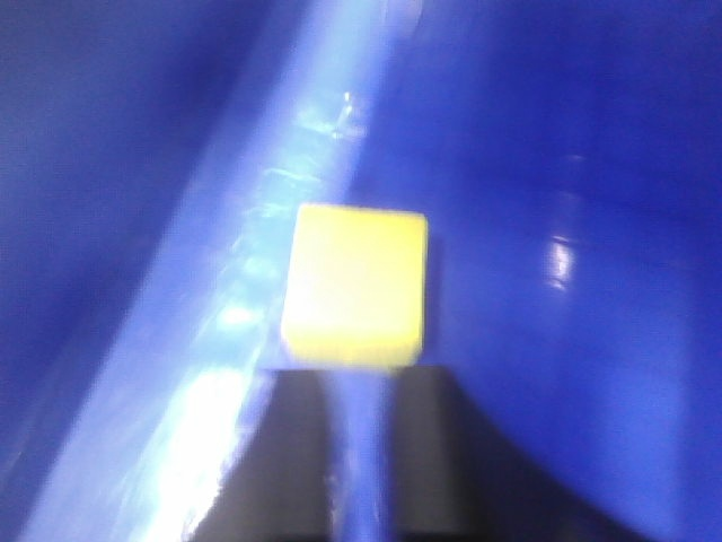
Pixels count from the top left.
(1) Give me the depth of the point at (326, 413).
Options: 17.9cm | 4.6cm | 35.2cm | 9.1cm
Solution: 9.1cm
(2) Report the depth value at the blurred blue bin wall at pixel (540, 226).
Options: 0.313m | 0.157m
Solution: 0.313m
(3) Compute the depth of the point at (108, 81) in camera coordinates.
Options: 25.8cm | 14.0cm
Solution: 25.8cm
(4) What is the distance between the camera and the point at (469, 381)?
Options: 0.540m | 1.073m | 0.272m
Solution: 0.272m
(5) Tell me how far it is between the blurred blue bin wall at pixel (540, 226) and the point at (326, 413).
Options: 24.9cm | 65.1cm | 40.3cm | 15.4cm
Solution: 24.9cm
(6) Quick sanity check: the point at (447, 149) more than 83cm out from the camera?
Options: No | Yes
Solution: No
